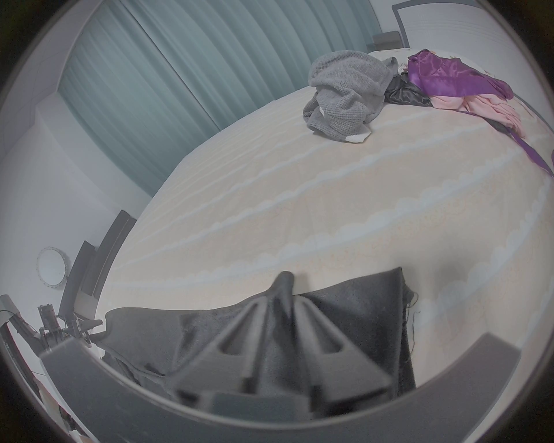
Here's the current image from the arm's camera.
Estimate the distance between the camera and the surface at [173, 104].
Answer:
1.006 m
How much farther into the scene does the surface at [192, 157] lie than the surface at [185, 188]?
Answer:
0.422 m
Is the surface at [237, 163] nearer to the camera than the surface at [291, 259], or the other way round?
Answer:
The surface at [291, 259]
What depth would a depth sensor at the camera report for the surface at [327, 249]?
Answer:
0.117 m
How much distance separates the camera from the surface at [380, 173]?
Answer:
0.133 m
